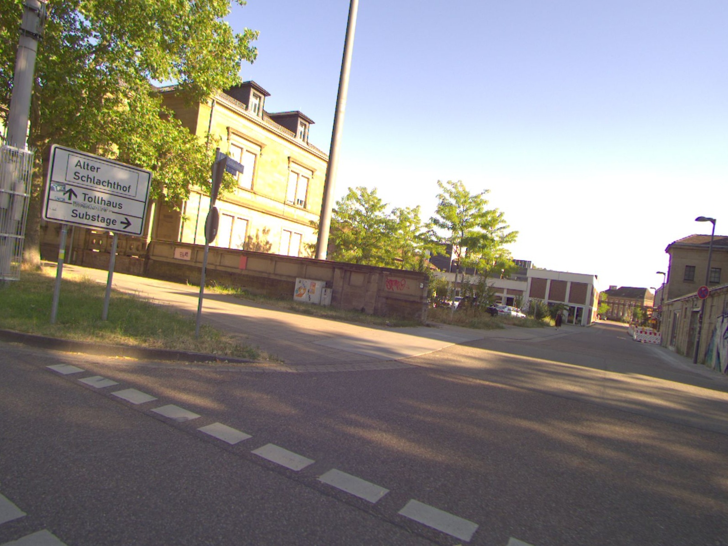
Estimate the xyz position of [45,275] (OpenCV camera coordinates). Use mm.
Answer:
(-11165, 70, 15621)

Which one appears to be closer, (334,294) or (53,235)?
(334,294)

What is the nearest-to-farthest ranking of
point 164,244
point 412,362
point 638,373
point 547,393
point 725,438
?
point 725,438 → point 547,393 → point 412,362 → point 638,373 → point 164,244

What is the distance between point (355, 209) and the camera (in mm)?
25694

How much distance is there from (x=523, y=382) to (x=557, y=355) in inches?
159

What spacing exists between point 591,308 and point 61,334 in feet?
222

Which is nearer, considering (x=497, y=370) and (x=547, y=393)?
(x=547, y=393)

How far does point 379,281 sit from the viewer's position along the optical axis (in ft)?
50.6

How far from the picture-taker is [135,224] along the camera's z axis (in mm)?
8337

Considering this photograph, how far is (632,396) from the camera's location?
747 cm

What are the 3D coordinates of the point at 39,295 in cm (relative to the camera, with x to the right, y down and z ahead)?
(-768, 51, 1053)

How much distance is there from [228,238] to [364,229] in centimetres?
788

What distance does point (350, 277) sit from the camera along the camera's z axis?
632 inches

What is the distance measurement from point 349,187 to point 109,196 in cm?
1655

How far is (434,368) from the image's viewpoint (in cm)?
815

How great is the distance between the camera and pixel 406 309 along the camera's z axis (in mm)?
14806

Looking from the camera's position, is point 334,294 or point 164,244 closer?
point 334,294

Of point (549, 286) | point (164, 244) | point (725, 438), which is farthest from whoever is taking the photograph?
point (549, 286)

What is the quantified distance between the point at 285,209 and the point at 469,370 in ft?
76.4

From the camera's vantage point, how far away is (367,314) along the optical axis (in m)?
15.4

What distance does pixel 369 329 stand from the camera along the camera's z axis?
11.6m

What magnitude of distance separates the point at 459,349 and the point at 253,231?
777 inches

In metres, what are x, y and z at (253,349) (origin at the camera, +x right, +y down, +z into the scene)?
(-1.93, 1.29, 7.78)
